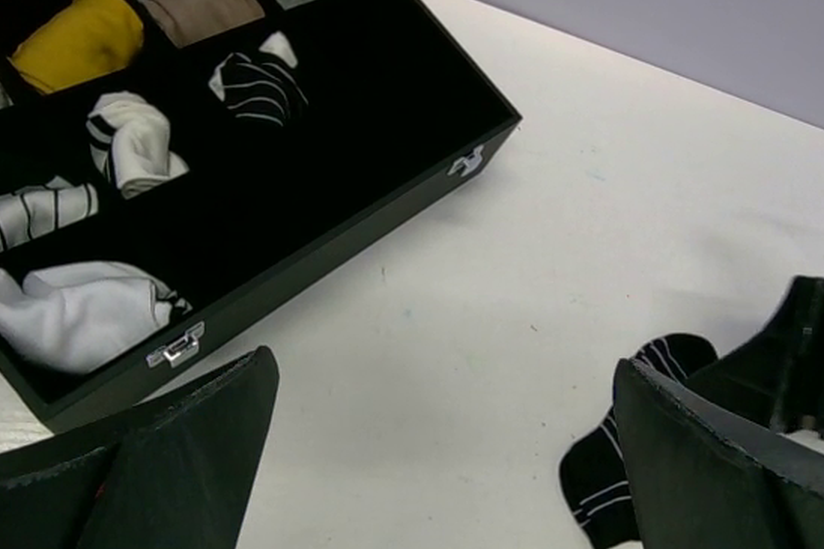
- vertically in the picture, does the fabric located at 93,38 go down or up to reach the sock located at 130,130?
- Down
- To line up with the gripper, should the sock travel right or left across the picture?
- Right
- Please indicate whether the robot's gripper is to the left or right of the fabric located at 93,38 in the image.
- Right
